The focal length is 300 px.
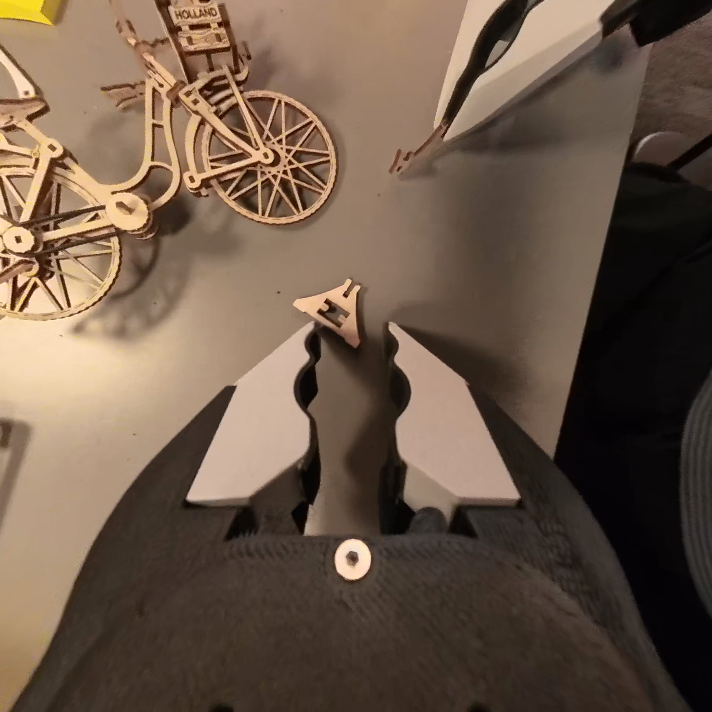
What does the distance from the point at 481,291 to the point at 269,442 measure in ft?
0.43

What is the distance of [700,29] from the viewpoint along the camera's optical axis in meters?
0.90

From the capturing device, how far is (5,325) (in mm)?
161

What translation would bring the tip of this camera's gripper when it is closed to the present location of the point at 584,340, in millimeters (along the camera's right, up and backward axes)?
(194, -2, -101)

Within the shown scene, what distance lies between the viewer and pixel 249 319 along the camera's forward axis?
15.8 cm

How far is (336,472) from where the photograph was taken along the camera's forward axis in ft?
0.49

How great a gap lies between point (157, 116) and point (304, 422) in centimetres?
20.5

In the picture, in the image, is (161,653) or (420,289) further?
(420,289)

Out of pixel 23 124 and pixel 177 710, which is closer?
pixel 177 710

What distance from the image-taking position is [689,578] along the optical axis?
7.34 inches

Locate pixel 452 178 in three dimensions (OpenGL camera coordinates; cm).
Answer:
(5.2, 9.6, -16.1)

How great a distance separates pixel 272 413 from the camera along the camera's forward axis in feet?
0.28

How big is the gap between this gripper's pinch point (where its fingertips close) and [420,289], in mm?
39

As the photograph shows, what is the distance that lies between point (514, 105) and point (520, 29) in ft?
0.17

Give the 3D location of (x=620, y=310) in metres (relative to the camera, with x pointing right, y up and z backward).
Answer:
(0.214, 0.036, -0.241)

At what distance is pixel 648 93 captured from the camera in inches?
34.87

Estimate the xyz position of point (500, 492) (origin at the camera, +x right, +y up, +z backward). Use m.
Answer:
(0.031, -0.030, -0.065)

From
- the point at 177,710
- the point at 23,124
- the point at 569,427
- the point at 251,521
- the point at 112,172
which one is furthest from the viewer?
the point at 569,427

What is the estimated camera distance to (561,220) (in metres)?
0.16

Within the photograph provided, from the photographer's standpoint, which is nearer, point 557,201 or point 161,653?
point 161,653

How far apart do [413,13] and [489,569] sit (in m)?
0.26

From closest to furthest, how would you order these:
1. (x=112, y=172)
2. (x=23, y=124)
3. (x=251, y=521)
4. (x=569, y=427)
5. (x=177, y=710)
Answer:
(x=177, y=710), (x=251, y=521), (x=23, y=124), (x=112, y=172), (x=569, y=427)

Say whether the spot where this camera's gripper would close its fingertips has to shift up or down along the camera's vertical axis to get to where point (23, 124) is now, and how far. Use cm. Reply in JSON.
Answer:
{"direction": "up", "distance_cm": 8.6}

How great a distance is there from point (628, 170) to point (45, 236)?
0.39 metres

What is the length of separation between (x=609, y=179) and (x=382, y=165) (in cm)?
12.1

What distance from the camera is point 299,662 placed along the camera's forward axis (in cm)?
4.0

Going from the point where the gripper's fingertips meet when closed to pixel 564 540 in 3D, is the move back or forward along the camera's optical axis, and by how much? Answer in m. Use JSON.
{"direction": "back", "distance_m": 0.096}
